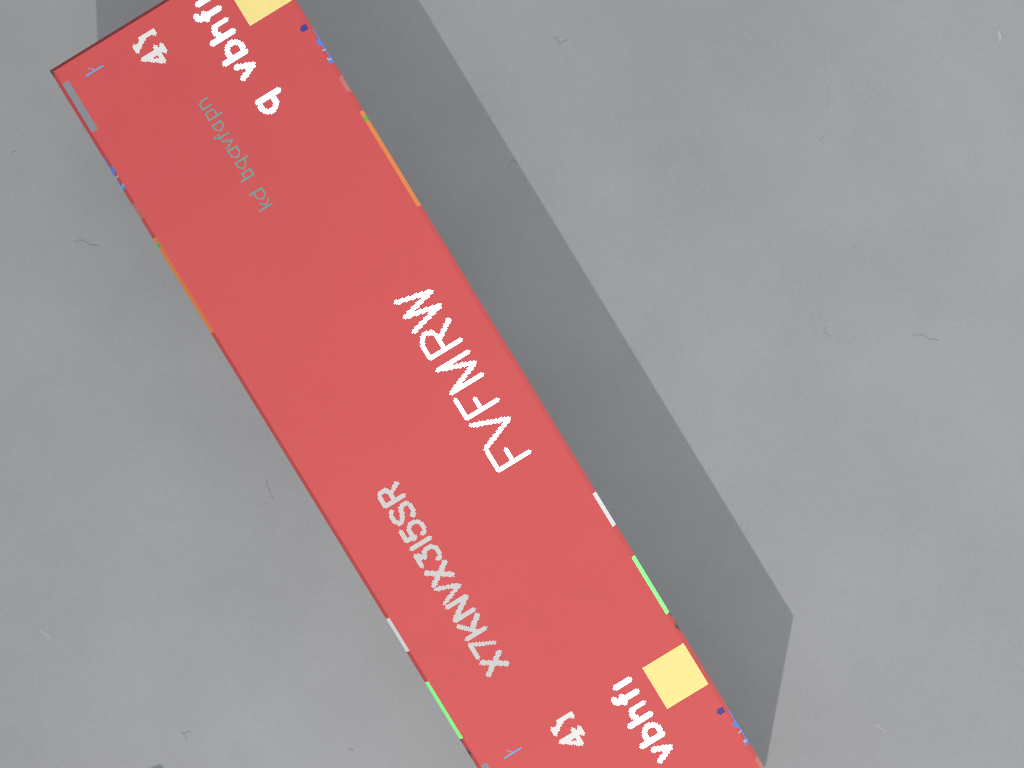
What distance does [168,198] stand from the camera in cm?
29.3

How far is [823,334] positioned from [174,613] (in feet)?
0.495

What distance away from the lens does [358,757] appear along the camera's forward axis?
1.086 feet

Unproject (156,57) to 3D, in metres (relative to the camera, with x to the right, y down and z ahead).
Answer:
(-0.067, -0.062, 0.292)

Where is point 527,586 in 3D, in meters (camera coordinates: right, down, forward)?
(0.003, 0.039, 0.294)

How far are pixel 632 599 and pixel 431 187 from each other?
9.8cm

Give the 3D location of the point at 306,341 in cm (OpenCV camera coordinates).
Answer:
(-3.9, -0.8, 29.3)

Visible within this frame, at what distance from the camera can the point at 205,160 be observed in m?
0.293

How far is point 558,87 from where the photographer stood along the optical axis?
0.329 m

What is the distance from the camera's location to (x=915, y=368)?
0.330m

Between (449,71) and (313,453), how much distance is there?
9.0 cm

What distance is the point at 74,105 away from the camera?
0.293 m

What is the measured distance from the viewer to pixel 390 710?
33.1 cm

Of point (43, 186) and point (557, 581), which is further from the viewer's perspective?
point (43, 186)

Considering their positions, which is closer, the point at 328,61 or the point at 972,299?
the point at 328,61

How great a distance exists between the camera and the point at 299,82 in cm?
29.2

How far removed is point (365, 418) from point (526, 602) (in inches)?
1.83

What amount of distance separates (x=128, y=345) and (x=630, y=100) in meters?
0.119

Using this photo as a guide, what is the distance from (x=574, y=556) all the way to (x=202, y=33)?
4.78 inches

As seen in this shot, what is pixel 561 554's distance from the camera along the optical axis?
294 mm
